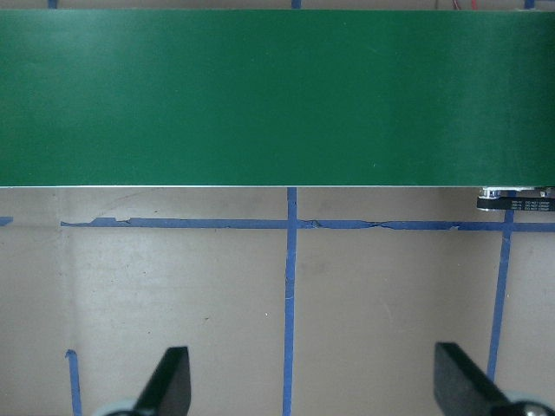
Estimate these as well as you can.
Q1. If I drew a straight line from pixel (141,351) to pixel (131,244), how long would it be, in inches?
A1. 5.0

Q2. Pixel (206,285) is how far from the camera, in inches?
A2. 17.8

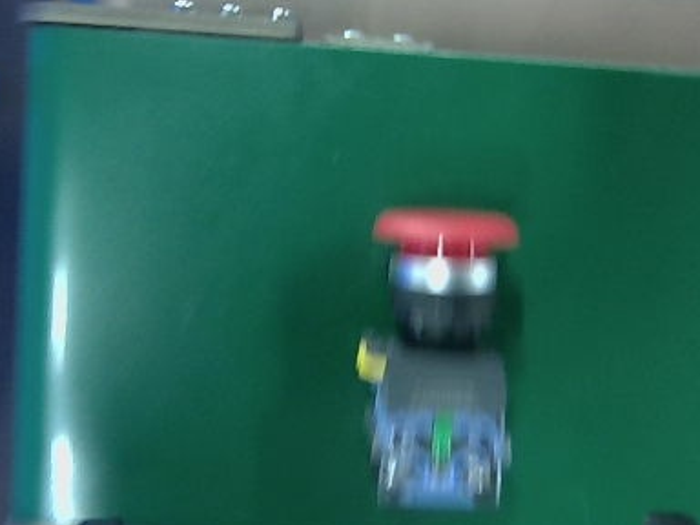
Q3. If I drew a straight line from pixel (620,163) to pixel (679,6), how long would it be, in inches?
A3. 4.1

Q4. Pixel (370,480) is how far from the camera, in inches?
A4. 9.9

